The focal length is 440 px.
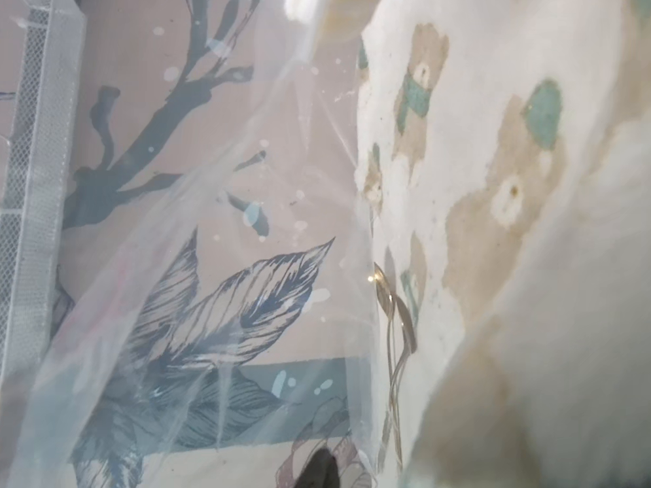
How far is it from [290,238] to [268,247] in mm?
28

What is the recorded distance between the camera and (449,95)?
0.188 m

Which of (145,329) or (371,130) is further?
(145,329)

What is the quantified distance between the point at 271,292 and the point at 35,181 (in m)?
0.258

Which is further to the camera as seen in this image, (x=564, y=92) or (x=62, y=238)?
(x=62, y=238)

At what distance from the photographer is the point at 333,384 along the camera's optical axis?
56.5 cm

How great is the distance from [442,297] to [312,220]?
38.9cm

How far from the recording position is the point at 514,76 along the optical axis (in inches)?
5.20

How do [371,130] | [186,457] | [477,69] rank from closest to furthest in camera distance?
[477,69], [371,130], [186,457]

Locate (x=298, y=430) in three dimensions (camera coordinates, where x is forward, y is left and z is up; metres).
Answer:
(0.556, 0.025, -0.206)

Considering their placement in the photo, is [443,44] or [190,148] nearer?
[443,44]

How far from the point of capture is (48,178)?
50.7cm

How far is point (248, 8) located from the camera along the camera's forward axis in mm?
593

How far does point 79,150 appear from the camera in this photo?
55.8 cm

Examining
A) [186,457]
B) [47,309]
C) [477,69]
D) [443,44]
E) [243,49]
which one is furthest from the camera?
[243,49]

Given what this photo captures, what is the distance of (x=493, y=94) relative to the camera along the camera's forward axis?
14.7cm

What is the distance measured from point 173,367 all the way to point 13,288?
0.165 metres

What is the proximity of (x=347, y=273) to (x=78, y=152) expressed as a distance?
0.332 meters

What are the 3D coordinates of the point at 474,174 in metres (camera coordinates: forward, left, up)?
(0.163, -0.059, 0.025)

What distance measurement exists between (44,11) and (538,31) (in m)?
0.540

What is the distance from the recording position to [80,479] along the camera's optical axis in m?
0.532

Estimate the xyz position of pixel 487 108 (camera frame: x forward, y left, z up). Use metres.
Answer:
(0.152, -0.060, 0.047)

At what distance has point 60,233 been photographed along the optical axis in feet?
1.675
